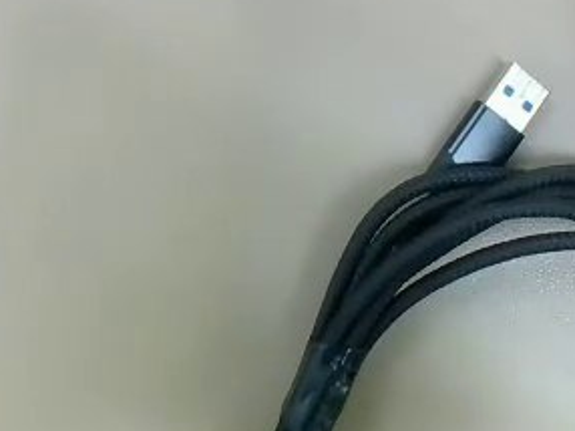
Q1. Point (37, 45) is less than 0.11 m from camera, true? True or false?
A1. False.

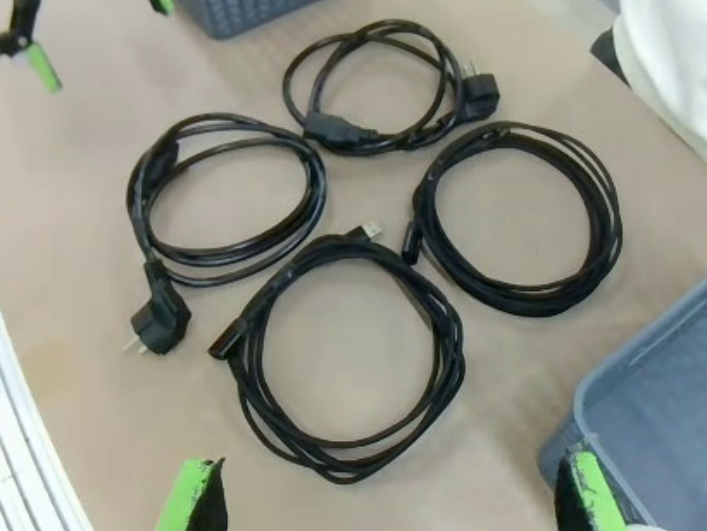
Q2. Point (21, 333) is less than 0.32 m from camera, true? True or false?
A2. False.

